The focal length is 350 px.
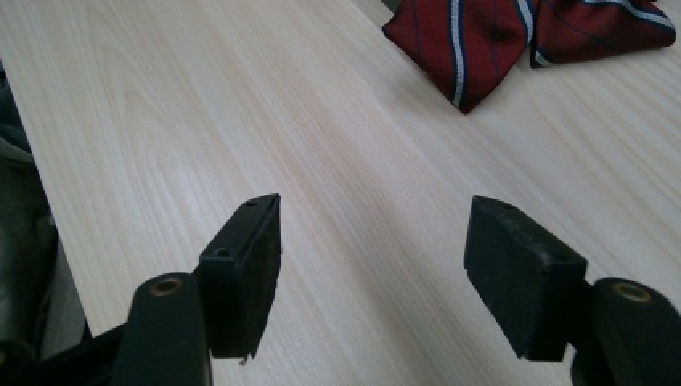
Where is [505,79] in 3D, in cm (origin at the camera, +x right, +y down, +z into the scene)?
(8.8, -6.0, 18.4)

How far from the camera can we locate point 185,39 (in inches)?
8.76

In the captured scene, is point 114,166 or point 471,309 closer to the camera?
point 471,309

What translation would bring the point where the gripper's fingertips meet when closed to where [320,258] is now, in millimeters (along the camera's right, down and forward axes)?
(-18, 25, 59)

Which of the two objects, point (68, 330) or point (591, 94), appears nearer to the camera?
point (591, 94)

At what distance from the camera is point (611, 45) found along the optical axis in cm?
17.1

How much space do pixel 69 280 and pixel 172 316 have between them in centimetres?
25.8

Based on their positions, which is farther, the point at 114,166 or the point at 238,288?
the point at 114,166

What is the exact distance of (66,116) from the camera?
0.718 ft

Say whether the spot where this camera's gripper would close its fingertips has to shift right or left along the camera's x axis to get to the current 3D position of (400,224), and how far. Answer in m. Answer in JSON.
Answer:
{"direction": "right", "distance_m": 0.021}

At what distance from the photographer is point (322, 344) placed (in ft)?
0.523

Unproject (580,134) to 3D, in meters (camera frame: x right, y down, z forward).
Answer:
(0.119, -0.029, 0.171)

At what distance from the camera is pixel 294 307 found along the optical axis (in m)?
0.166

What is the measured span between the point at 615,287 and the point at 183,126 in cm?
20.7

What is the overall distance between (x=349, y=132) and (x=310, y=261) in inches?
2.78

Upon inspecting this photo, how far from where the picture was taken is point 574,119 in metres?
0.173

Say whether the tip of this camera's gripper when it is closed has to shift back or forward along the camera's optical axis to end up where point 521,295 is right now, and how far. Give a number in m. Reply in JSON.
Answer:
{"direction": "back", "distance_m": 0.037}

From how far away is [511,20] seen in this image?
0.167 meters

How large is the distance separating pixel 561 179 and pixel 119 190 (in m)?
0.234

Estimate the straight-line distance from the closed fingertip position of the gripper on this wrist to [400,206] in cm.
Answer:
6.4

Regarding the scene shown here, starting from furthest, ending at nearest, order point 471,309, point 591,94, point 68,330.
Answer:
point 68,330 → point 591,94 → point 471,309

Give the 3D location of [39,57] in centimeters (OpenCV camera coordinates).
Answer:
(-20.6, -9.3, 23.7)

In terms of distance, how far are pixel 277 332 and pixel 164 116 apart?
5.55 inches

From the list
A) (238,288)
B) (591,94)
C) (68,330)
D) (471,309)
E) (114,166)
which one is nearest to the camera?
(238,288)

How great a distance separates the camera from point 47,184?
20.7 cm

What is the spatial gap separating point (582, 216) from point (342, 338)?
0.124 m

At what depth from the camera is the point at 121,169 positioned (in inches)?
7.94
